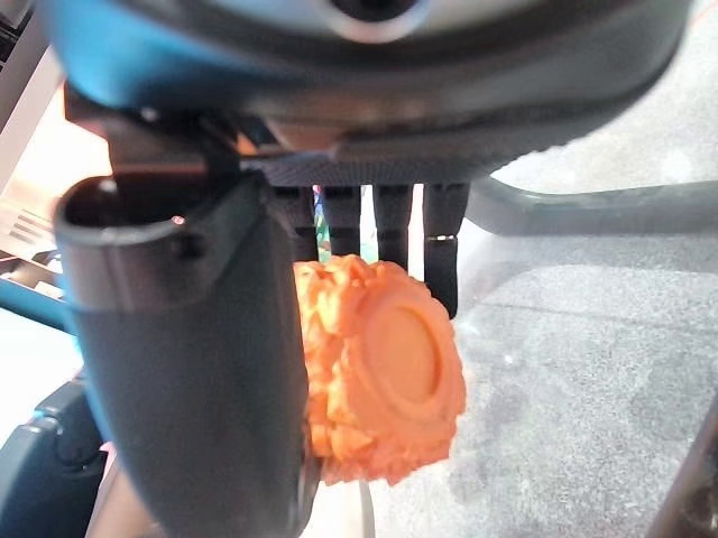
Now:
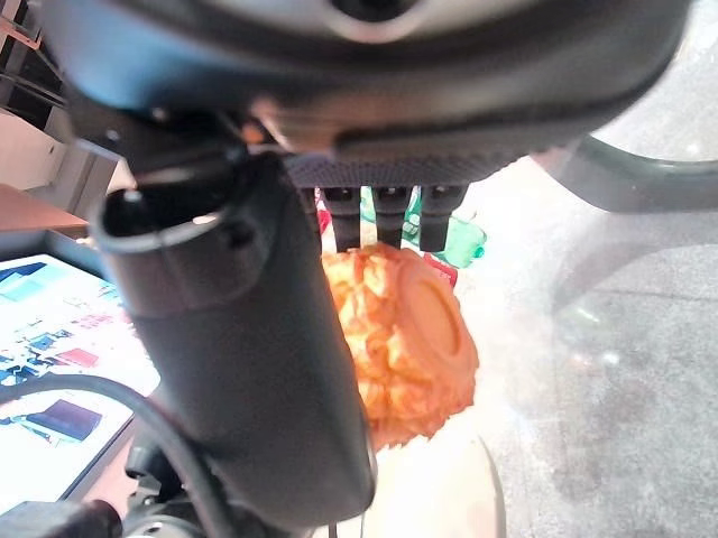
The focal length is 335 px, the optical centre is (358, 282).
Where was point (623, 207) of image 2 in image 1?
[505, 231]
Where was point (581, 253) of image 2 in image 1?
[472, 270]
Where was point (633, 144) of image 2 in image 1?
[514, 176]
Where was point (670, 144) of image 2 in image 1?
[541, 177]
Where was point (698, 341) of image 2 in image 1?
[560, 349]
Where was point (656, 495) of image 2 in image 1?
[531, 491]
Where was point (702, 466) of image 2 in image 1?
[566, 461]
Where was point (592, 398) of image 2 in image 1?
[480, 403]
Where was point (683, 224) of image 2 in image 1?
[549, 247]
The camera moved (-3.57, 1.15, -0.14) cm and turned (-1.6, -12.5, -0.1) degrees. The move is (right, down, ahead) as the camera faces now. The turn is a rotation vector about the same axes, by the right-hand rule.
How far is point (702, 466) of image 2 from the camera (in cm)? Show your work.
Match in image 1: (566, 461)
Lens distortion: too large to triangulate
Depth by eye ≈ 37.8 cm
